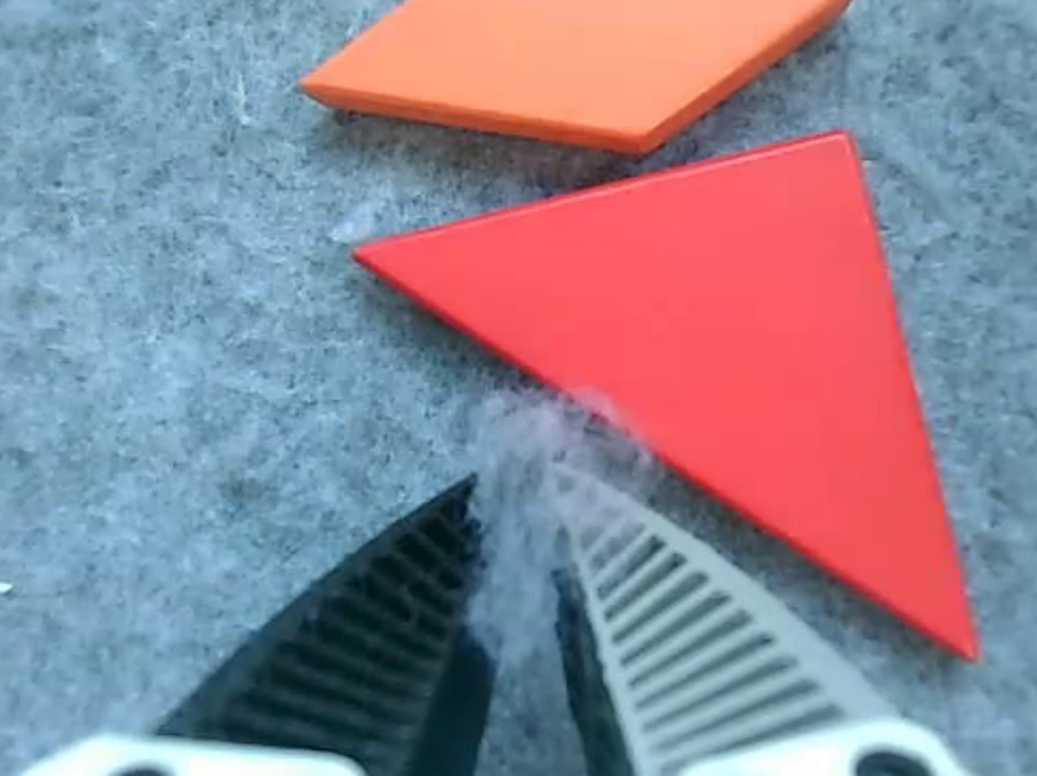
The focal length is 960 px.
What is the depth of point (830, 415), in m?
0.12
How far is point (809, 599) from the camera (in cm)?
12.7
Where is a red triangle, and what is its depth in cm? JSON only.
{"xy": [715, 293], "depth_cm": 12.2}
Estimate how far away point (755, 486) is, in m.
0.12
